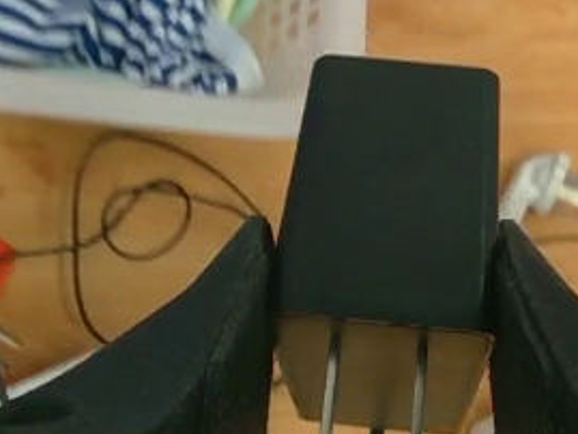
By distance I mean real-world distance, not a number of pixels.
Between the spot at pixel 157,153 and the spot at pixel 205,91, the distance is 3.2 in.
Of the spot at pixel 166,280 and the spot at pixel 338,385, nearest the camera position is the spot at pixel 338,385.
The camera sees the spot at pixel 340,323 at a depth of 4.9 in.
